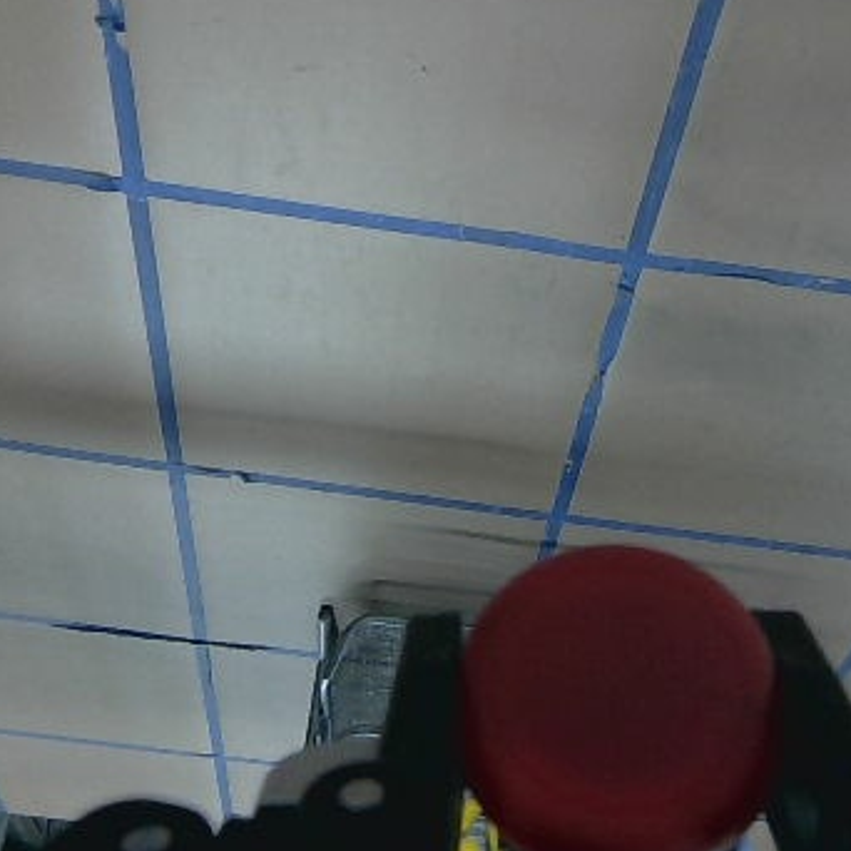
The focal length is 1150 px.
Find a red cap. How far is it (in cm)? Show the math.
Location: (618, 727)
Edge pixels: (466, 702), (772, 702)
Apparent span = 772 − 466 = 306 px
Physical span ≈ 3.4 cm
Distance from the camera = focal length × physical span / apparent span = 1150 × 3.4 / 306 = 12.8 cm
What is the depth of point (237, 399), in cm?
65.8
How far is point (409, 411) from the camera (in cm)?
65.5
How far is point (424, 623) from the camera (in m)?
0.154
